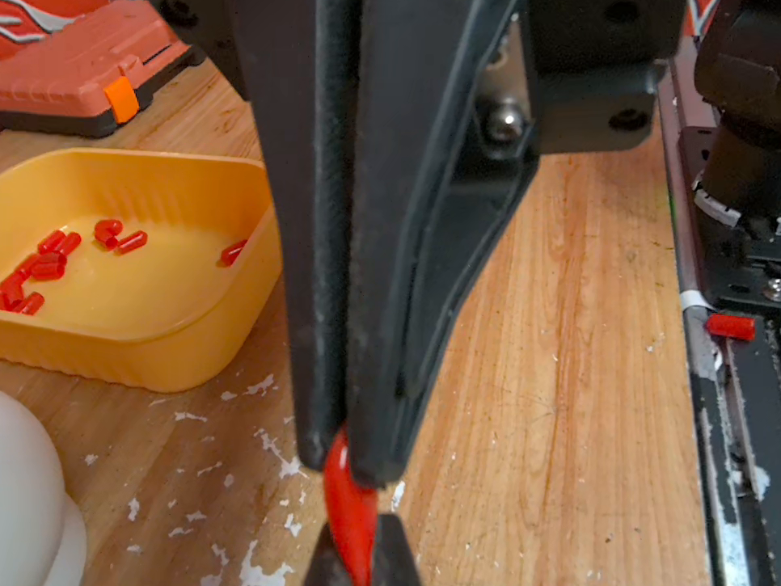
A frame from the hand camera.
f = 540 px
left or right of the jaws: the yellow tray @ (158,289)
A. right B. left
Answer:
B.
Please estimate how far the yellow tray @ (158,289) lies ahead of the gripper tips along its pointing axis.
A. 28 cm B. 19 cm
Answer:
A.
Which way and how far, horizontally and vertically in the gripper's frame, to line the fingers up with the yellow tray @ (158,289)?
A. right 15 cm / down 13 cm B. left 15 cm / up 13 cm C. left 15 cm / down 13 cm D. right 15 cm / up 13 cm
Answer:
C.
